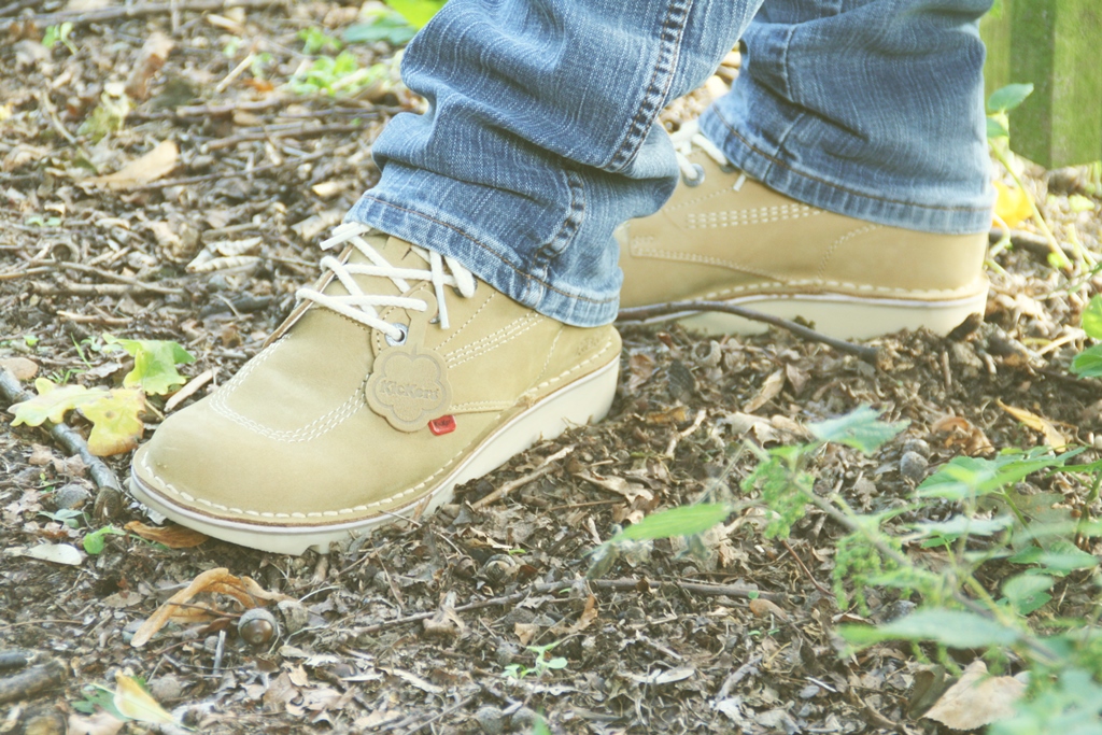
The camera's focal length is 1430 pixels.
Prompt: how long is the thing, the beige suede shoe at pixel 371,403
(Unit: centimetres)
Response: 26.1

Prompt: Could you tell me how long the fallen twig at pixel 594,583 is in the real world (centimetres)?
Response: 20.9

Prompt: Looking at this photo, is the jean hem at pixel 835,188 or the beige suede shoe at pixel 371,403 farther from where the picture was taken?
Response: jean hem

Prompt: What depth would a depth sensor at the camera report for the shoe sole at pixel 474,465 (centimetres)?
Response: 77.2

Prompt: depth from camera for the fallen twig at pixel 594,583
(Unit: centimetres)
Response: 69.9

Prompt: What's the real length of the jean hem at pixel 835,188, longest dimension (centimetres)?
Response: 19.1

